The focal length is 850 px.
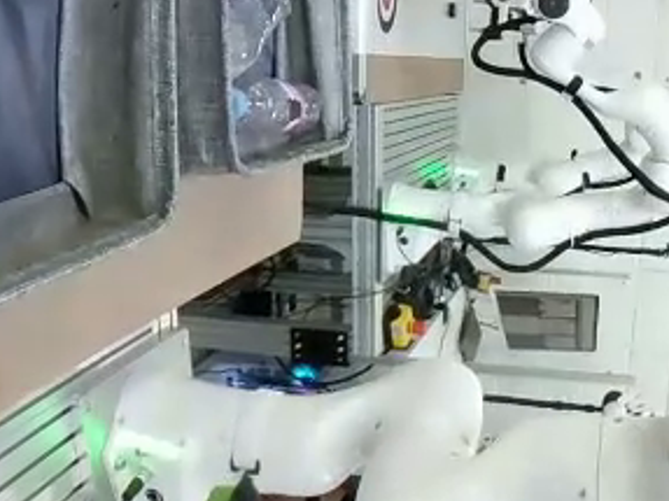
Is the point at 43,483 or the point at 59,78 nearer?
the point at 59,78

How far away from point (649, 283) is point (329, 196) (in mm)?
1938

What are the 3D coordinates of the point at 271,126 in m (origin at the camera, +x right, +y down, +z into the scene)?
(-0.063, -0.121, 0.825)

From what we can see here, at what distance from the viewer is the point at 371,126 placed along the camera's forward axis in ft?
6.22

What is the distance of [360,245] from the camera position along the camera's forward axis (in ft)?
6.38

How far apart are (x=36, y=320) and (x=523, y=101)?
296.3cm

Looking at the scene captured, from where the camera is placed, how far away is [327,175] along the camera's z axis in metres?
2.00

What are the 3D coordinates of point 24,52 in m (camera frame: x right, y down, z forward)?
(-0.207, -0.131, 0.528)

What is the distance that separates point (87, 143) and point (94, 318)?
14.0 centimetres

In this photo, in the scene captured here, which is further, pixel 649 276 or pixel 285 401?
pixel 649 276

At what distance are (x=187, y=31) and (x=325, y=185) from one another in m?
1.35

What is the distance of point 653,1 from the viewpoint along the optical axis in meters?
3.24

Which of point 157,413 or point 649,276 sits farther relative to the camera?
point 649,276

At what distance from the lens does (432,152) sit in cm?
247.4

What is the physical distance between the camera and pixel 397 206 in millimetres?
2008

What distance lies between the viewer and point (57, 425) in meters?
0.83

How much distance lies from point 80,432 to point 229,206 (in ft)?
0.94

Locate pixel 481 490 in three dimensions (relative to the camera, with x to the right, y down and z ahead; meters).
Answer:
(0.139, 0.232, 0.789)

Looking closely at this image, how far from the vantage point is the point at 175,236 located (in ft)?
2.51

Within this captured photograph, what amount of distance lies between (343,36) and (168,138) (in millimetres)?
380

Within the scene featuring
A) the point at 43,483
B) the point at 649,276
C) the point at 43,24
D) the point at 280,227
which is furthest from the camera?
the point at 649,276

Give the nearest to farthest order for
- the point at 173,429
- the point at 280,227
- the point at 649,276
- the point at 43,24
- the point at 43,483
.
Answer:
1. the point at 43,24
2. the point at 43,483
3. the point at 173,429
4. the point at 280,227
5. the point at 649,276

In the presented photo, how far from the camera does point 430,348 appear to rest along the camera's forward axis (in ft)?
7.36
